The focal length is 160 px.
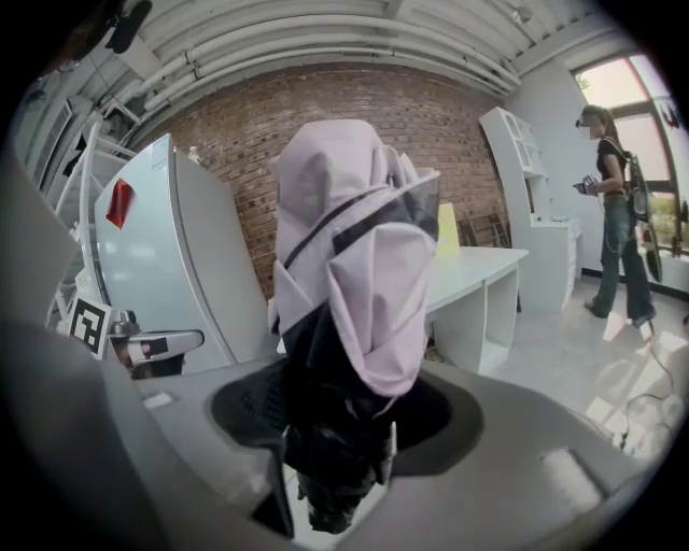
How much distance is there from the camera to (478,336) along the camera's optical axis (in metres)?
0.697

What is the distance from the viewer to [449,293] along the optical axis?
0.510 m

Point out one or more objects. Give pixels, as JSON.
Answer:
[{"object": "folded umbrella", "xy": [355, 249]}]

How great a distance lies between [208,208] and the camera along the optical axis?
0.514 metres

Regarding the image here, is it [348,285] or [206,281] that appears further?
[206,281]

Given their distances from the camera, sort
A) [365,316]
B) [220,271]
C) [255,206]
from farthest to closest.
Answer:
[255,206]
[220,271]
[365,316]

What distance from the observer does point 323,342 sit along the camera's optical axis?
6.5 cm

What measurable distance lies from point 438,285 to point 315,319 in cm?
64.4

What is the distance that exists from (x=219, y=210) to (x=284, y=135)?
674mm

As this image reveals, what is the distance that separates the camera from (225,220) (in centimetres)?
65.5

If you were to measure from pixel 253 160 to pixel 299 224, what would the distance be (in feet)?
3.797

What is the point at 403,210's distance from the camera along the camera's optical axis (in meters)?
0.063

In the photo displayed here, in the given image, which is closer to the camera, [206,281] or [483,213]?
[206,281]

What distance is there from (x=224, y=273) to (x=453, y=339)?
131.4cm

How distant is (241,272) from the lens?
2.348 ft

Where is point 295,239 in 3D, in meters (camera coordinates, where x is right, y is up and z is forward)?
(-0.026, 0.018, 0.080)

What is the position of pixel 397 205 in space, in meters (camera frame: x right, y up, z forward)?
(0.021, 0.029, 0.062)

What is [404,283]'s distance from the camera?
0.214 feet
